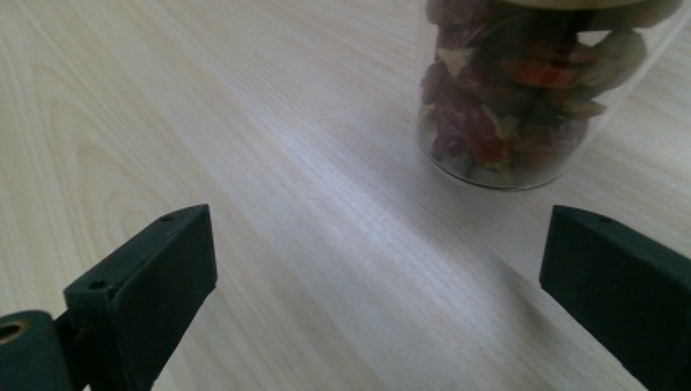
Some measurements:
viewer distance to point (404, 243)	12cm.
depth to point (649, 325)	6cm.
point (483, 323) distance to camera	11cm.
